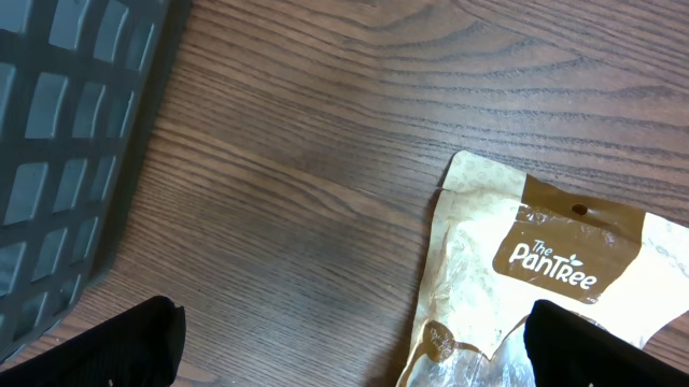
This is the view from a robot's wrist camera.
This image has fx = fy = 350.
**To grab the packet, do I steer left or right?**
Right.

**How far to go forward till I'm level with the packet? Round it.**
Approx. 10 centimeters.

